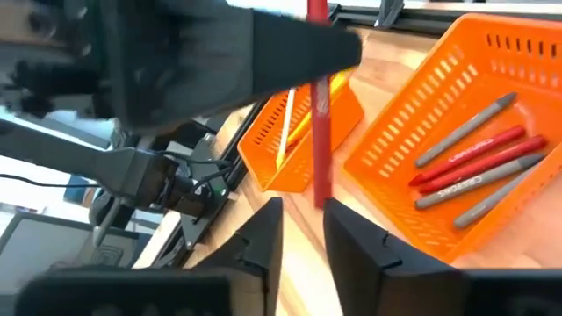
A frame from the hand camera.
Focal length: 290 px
- If you covered the half of the photo that does show the red crayon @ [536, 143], which half would stay visible, left or right?
= left
- If the gripper is at the image centre, which way, right or left, must it move in the image to get away from the orange bin @ [494, 57]?
= left
